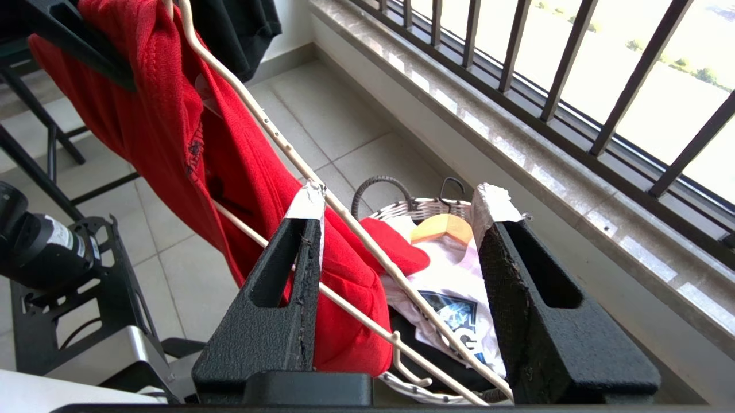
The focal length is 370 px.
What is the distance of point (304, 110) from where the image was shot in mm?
1447

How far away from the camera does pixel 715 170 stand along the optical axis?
63.0cm

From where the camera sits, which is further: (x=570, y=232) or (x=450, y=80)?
(x=450, y=80)

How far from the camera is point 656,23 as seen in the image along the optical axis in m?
0.57

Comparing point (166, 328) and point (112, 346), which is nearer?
point (112, 346)

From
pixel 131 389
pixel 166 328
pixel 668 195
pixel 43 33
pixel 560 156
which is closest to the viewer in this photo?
pixel 43 33

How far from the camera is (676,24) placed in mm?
525

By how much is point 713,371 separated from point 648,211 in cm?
29.7

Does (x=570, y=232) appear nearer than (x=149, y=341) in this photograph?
No

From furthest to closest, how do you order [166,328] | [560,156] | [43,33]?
1. [166,328]
2. [560,156]
3. [43,33]

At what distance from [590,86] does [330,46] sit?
3.351 ft

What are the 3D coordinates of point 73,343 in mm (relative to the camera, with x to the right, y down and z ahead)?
(-407, 189, 506)

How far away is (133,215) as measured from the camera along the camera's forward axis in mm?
1226

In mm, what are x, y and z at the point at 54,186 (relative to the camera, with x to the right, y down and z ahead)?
(-891, -56, 1043)

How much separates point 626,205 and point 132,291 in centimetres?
87.3

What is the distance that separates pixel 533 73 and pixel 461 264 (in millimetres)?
498

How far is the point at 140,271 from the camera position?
109.6 centimetres

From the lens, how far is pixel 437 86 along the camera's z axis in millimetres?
1005

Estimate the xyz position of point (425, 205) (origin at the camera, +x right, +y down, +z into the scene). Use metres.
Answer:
(0.110, -0.002, 0.727)

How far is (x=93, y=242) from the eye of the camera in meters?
0.55

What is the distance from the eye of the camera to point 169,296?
3.389ft

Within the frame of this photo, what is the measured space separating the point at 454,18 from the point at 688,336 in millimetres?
861

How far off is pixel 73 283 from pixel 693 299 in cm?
95.8
